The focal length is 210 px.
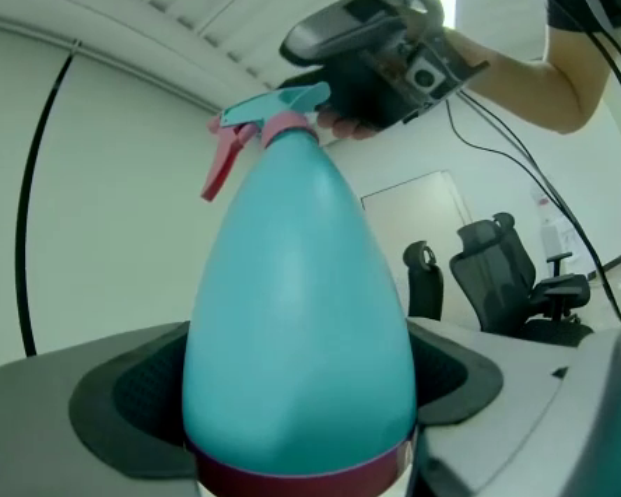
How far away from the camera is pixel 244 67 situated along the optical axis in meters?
1.414

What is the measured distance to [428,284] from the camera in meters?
1.154

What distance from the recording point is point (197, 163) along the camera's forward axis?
1232 mm

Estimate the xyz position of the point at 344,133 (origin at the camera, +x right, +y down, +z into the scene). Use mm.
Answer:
(32, -101, 171)

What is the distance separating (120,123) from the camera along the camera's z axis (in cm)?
76.3

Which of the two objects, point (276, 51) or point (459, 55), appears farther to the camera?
point (276, 51)

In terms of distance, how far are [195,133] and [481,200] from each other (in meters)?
2.772

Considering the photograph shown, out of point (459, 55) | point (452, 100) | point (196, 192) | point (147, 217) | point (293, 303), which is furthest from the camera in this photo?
point (452, 100)

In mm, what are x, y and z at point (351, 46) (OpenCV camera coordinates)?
(30, -126, 98)

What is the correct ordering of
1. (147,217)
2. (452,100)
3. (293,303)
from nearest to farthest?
(293,303) → (147,217) → (452,100)

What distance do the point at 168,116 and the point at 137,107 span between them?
220 mm

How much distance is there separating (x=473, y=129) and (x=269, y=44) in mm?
2400

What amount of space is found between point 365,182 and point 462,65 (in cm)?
263.0

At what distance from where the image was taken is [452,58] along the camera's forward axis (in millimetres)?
109

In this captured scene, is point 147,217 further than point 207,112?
No

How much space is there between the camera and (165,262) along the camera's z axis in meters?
0.940

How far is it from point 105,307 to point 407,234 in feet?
7.787

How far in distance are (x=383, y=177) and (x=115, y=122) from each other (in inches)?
103.50

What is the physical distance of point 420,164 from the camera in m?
2.257

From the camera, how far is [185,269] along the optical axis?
1035 millimetres

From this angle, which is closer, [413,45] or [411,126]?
[413,45]

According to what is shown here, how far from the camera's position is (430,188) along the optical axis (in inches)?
81.02

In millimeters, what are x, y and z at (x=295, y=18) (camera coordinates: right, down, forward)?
(-69, -1737, 1060)
